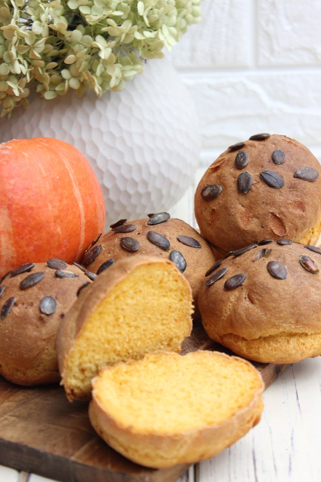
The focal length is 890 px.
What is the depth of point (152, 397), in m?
0.461
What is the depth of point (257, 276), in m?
0.546
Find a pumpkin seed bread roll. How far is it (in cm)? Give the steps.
Pixel: (175, 406)
Edge pixels: (90, 417), (261, 395)
Size in the image = √((261 - 90)² + (417 - 395)²) = 172 px
True size ≈ 8.8 cm
Distance = focal length · true size / size in the image = 890 · 8.8 / 172 = 45.5 cm
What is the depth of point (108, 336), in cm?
48.5
